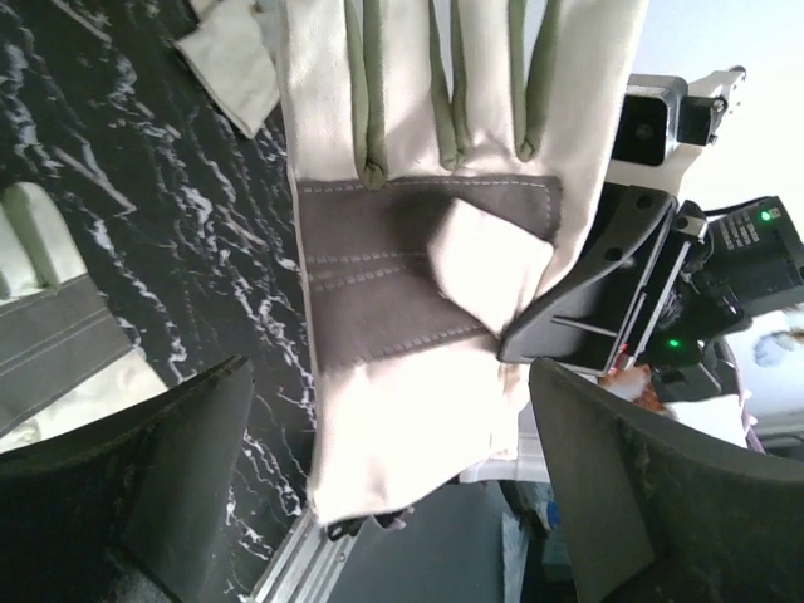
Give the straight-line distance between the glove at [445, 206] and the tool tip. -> Approximately 0.085 m.
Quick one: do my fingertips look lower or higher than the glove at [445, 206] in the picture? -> Lower.
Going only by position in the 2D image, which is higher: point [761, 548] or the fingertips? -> The fingertips.
